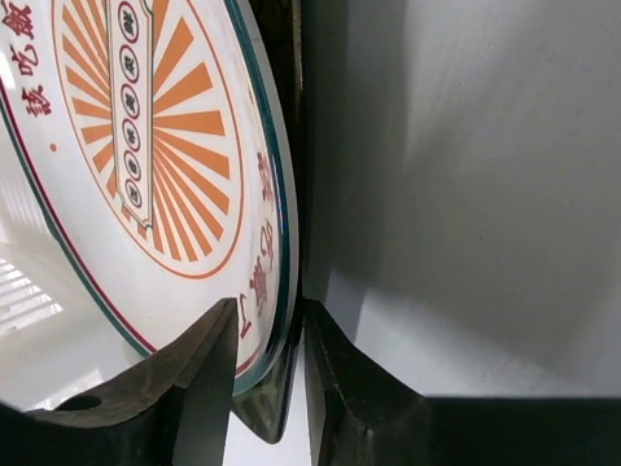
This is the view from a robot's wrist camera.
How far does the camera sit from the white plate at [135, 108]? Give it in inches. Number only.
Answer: 7.2
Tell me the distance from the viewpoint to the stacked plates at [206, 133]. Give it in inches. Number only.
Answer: 6.2
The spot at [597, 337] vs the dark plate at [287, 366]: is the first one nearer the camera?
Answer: yes
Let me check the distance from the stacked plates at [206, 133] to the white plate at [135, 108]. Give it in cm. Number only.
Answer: 4.4
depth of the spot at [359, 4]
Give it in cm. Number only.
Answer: 11.5
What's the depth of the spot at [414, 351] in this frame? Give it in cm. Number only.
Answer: 14.3
